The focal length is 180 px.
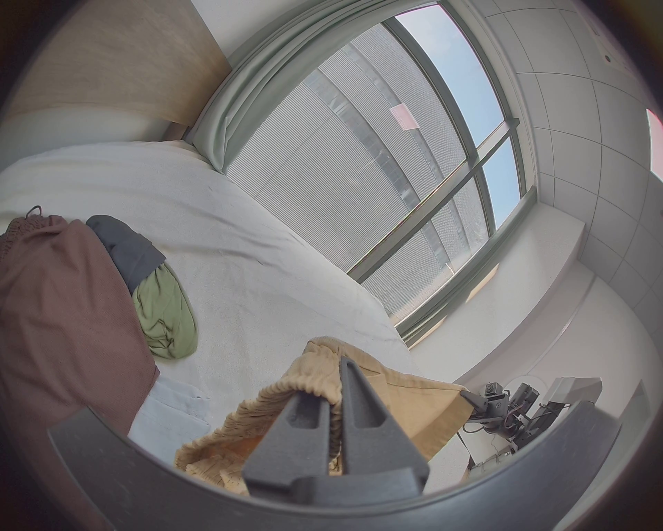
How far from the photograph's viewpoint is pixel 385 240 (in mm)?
1535

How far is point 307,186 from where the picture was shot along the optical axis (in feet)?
3.829

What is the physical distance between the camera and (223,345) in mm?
269

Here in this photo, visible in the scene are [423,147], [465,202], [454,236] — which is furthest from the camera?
[454,236]

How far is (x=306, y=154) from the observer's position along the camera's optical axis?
1.055 metres

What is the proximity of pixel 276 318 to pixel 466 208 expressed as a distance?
6.597 feet

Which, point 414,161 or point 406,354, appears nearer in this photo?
point 406,354

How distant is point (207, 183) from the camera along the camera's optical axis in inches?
24.70

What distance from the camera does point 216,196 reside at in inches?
24.50

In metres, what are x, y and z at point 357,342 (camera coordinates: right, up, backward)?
(0.105, -0.307, -0.680)

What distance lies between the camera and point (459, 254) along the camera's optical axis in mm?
1810

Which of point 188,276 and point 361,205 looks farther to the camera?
point 361,205

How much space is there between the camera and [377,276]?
5.317ft

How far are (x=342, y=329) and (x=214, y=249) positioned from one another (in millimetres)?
520

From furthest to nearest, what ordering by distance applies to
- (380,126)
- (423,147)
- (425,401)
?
(423,147)
(380,126)
(425,401)

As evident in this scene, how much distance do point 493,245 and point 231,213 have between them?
8.133 feet

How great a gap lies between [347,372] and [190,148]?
113.9cm

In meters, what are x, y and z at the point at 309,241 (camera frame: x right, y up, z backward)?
(-0.172, 0.190, -1.380)

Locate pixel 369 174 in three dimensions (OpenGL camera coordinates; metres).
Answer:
(0.285, 0.677, -1.231)

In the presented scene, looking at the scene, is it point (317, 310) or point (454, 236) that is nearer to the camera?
point (317, 310)

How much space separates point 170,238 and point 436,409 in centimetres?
61.3

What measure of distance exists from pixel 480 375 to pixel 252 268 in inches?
105.37

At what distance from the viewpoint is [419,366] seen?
5.816ft
